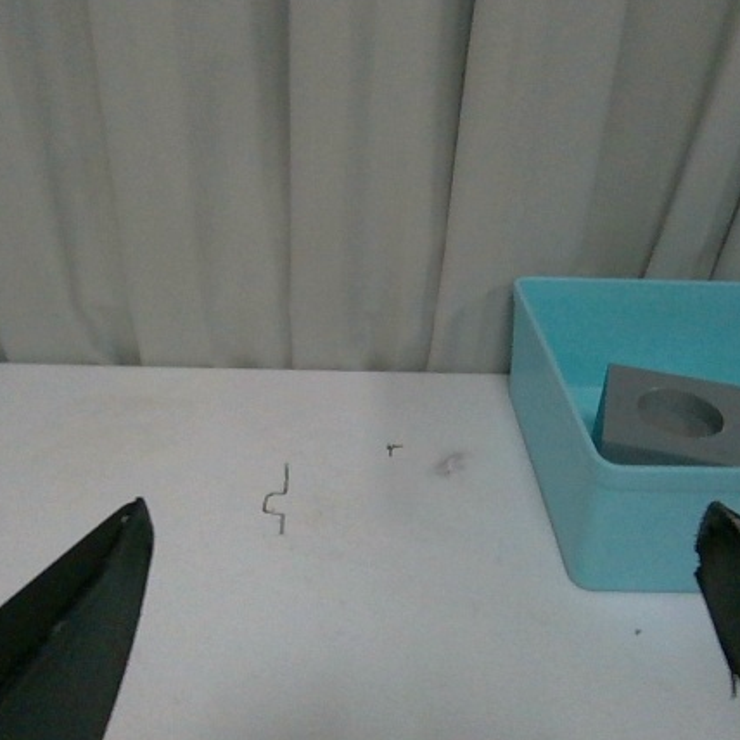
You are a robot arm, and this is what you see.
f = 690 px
Q1. Operator question: is the box at column 623, row 529 to the gripper's left in this view?
A1. No

Q2. What's the along-axis gap between the gripper tips and the box at column 623, row 529?
A2. About 8.0 inches

Q3. Vertically, in the gripper's view, how far is the box at column 623, row 529 from the jaws' center line?
A3. 7.8 inches down

